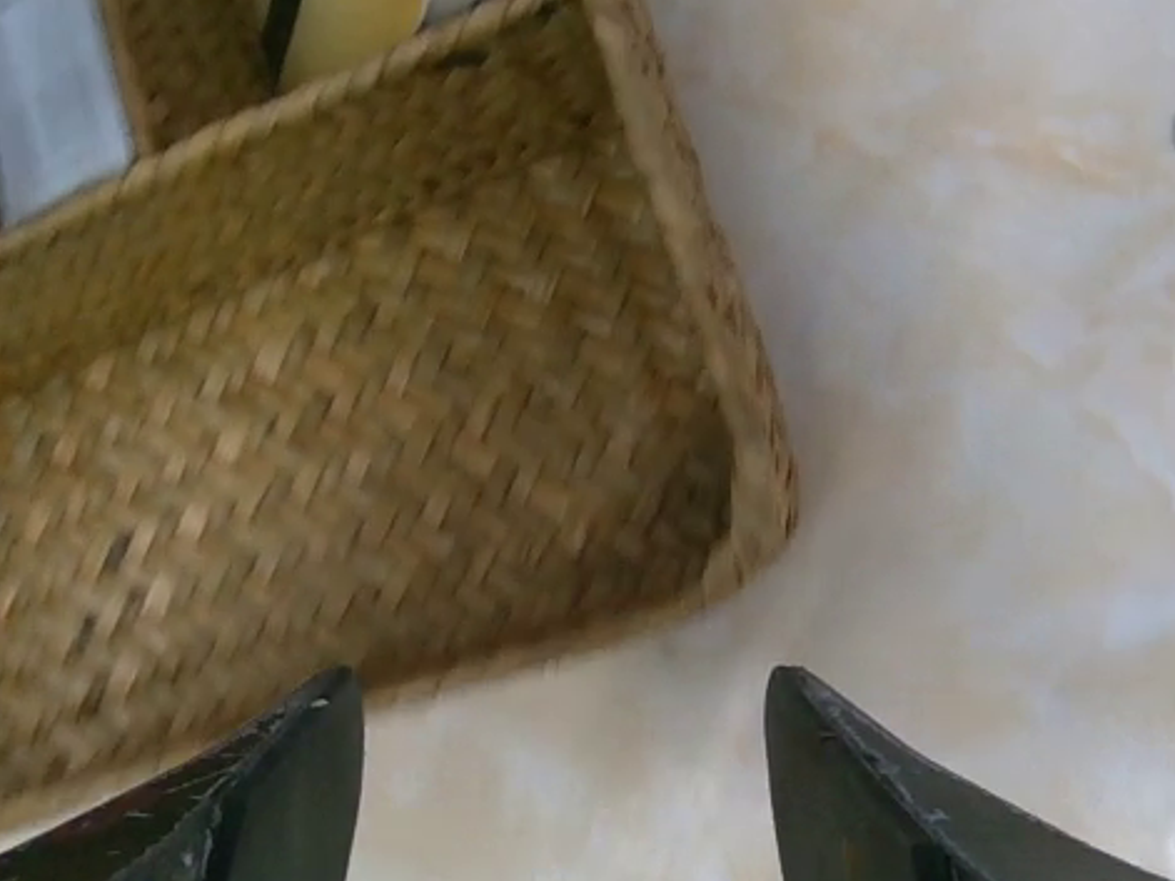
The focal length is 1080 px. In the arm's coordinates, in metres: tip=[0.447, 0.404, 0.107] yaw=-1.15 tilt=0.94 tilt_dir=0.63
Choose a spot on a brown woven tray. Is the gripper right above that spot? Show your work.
Brown woven tray: pixel (323, 410)
Spot straight below the gripper: (675, 649)
Error right in the picture: about -0.082 m
Error up in the picture: about 0.053 m
Picture right, in the arm's axes = (cos(yaw), sin(yaw)) = (cos(-1.15), sin(-1.15)) = (0.408, -0.913)
Picture up, in the arm's axes = (-sin(yaw), cos(yaw)) = (0.913, 0.408)
Move = error right * picture right + error up * picture up = -0.082 * (0.408, -0.913) + 0.053 * (0.913, 0.408) = (0.015, 0.096) m
Goal = tip + move = (0.447, 0.404) + (0.015, 0.096) = (0.462, 0.500) m
Length of the move = sqrt(0.015^2 + 0.096^2) = 0.097 m
Lined up (within 0.02 m)? 0.097 >= 0.02, so no
